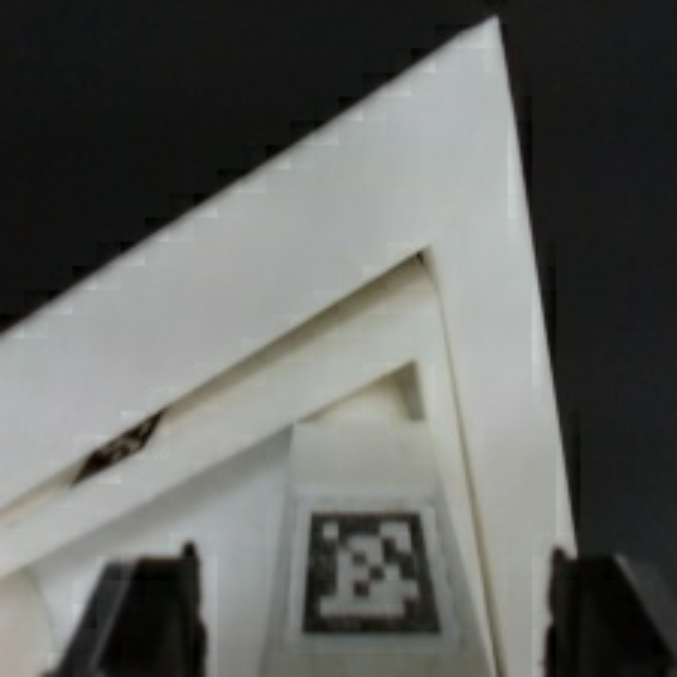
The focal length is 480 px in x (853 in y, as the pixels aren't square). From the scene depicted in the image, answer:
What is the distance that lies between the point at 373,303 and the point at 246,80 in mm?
49

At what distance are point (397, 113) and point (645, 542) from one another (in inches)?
4.32

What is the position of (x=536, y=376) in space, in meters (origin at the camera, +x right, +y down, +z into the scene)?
(0.041, 0.005, 0.102)

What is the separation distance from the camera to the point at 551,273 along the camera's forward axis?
0.130 meters

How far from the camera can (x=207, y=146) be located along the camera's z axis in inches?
4.88

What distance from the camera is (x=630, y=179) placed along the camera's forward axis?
12.6 cm

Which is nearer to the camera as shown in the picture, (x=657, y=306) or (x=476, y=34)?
(x=476, y=34)

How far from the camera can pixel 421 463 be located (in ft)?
0.312

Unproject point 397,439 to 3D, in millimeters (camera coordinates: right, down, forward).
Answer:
(11, 13, 101)

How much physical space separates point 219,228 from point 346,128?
1.12 inches

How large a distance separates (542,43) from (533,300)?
0.044 m

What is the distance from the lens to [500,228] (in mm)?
98

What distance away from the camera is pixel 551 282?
0.130 meters

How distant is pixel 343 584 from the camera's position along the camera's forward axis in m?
0.075

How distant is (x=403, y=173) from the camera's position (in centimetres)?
9.7

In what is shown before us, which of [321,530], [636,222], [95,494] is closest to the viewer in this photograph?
[321,530]

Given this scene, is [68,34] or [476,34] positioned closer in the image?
[476,34]

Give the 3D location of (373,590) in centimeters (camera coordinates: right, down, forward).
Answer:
(0.5, 2.3, 7.4)

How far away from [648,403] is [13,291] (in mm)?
176

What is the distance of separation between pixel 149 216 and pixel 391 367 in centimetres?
7.0

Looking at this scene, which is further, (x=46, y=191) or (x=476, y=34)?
(x=46, y=191)

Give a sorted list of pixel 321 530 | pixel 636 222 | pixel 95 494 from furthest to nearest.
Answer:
pixel 636 222 → pixel 95 494 → pixel 321 530

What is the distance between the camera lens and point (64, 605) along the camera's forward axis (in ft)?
0.463
